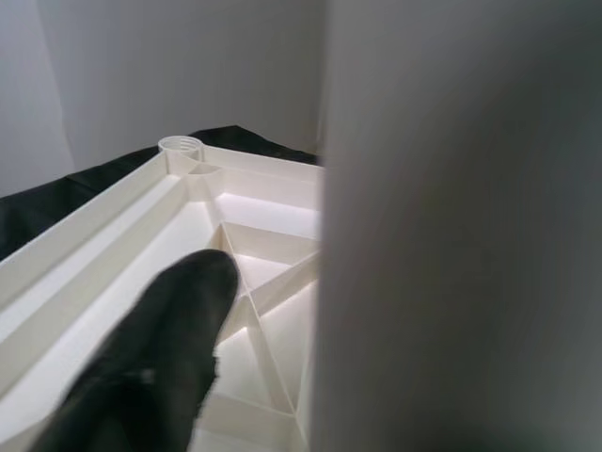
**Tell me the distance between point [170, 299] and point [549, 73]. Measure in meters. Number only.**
0.101

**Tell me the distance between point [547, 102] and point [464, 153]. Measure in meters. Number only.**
0.023

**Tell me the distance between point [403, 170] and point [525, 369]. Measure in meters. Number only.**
0.068

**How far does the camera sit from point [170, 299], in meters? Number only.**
0.070

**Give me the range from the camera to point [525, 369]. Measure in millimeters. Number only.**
99

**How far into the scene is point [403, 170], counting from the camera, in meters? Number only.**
0.129

